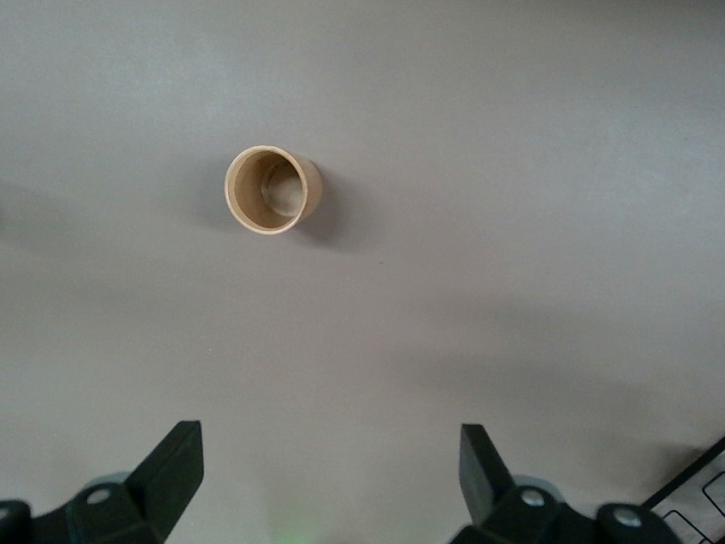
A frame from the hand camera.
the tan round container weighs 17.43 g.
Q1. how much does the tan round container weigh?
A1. it weighs 17.43 g.

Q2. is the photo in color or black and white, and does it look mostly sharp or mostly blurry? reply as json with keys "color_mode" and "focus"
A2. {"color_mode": "color", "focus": "mostly sharp"}

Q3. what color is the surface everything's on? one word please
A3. grey

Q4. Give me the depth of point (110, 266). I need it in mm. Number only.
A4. 566

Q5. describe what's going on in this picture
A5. a tan, round, hollow cup-like object sits on a plain grey surface, seen from above. two dark gripper fingers poke in from the bottom edge, and there's part of a black-edged item with black line markings in the bottom right corner. soft shadows fall across the surface.

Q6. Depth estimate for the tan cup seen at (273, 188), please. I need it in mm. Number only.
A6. 532

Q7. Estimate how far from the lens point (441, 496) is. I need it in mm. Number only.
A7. 637

